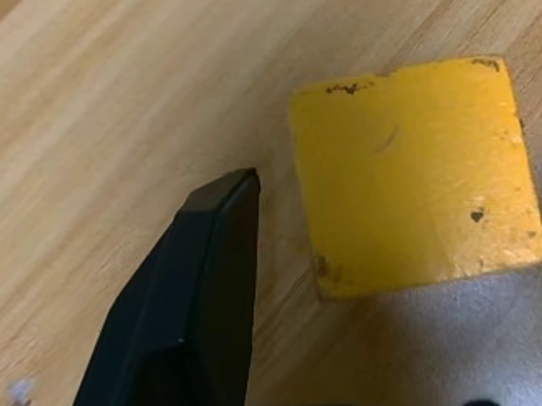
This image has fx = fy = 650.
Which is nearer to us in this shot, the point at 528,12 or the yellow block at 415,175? The yellow block at 415,175
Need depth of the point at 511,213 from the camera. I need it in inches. Around 4.1in
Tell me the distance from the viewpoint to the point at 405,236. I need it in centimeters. Around 10.5cm
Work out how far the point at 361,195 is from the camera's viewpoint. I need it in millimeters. Around 107mm
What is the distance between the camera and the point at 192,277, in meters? Around 0.090m
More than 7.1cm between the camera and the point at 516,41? Yes
